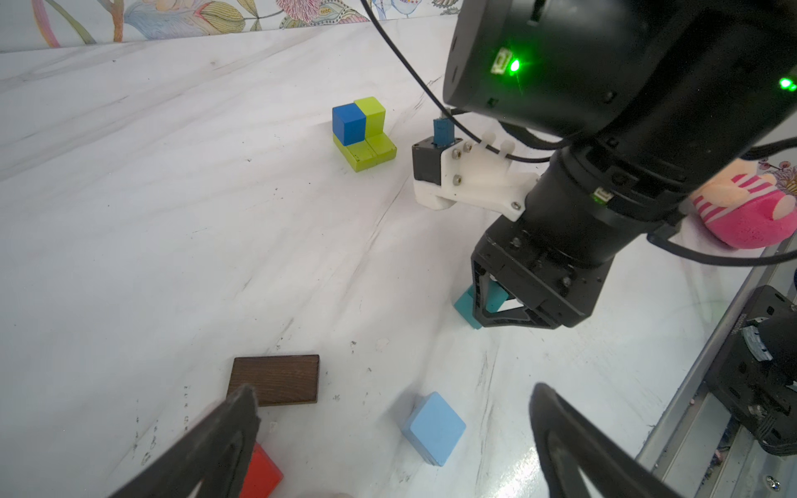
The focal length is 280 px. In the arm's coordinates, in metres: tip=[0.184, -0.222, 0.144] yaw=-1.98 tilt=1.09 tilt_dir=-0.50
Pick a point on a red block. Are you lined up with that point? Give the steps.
Red block: at (260, 474)
Where the gripper would land if lowered straight down: (360, 430)
Offset right in the image ≈ -0.060 m
Offset up in the image ≈ -0.023 m
Image right, in the arm's axes = (cos(yaw), sin(yaw)) = (cos(-1.98), sin(-1.98)) = (-0.398, -0.917)
Image up, in the arm's axes = (-sin(yaw), cos(yaw)) = (0.917, -0.398)
Move = offset right × image right + offset up × image up = -0.060 × (-0.398, -0.917) + (-0.023) × (0.917, -0.398) = (0.003, 0.064) m
Goal = tip + move = (0.184, -0.222) + (0.003, 0.064) = (0.187, -0.158) m
Distance to move = √(0.003² + 0.064²) = 0.064 m
Lined up (within 0.02 m)? 0.064 ≥ 0.02, so no
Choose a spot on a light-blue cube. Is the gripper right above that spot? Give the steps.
Light-blue cube: at (433, 426)
Where the gripper would land if lowered straight down: (360, 430)
Offset right in the image ≈ 0.047 m
Offset up in the image ≈ 0.001 m
Image right, in the arm's axes = (cos(yaw), sin(yaw)) = (cos(-1.98), sin(-1.98)) = (-0.398, -0.917)
Image up, in the arm's axes = (-sin(yaw), cos(yaw)) = (0.917, -0.398)
Move = offset right × image right + offset up × image up = 0.047 × (-0.398, -0.917) + 0.001 × (0.917, -0.398) = (-0.018, -0.043) m
Goal = tip + move = (0.184, -0.222) + (-0.018, -0.043) = (0.166, -0.265) m
Distance to move = √((-0.018)² + (-0.043)²) = 0.047 m
Lined up (within 0.02 m)? 0.047 ≥ 0.02, so no
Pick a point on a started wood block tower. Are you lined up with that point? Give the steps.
Started wood block tower: at (363, 131)
Where the gripper would land if lowered straight down: (360, 430)
Offset right in the image ≈ -0.016 m
Offset up in the image ≈ 0.286 m
Image right, in the arm's axes = (cos(yaw), sin(yaw)) = (cos(-1.98), sin(-1.98)) = (-0.398, -0.917)
Image up, in the arm's axes = (-sin(yaw), cos(yaw)) = (0.917, -0.398)
Move = offset right × image right + offset up × image up = -0.016 × (-0.398, -0.917) + 0.286 × (0.917, -0.398) = (0.269, -0.099) m
Goal = tip + move = (0.184, -0.222) + (0.269, -0.099) = (0.453, -0.321) m
Distance to move = √(0.269² + (-0.099)²) = 0.287 m
Lined up (within 0.02 m)? 0.287 ≥ 0.02, so no
